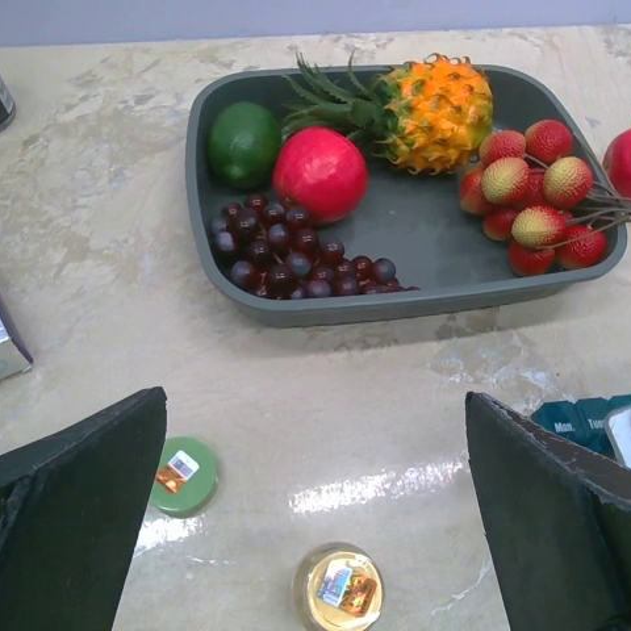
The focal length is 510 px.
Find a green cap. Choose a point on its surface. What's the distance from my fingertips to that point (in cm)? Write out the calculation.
Where the fingertips would meet: pixel (313, 404), depth ≈ 14.8 cm
Green cap: pixel (186, 476), depth ≈ 33.7 cm
Ahead = object depth − fingertip depth = 33.7 − 14.8 = 18.9 cm
Right of the fingertips ≈ -9.5 cm
Down from the fingertips ≈ 7.9 cm
Total distance = √(ahead² + right² + down²) = √(18.9² + (-9.5)² + 7.9²) = 22.6 cm
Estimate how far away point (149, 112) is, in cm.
51.5
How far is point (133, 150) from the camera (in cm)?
48.8
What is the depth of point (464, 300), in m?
0.40
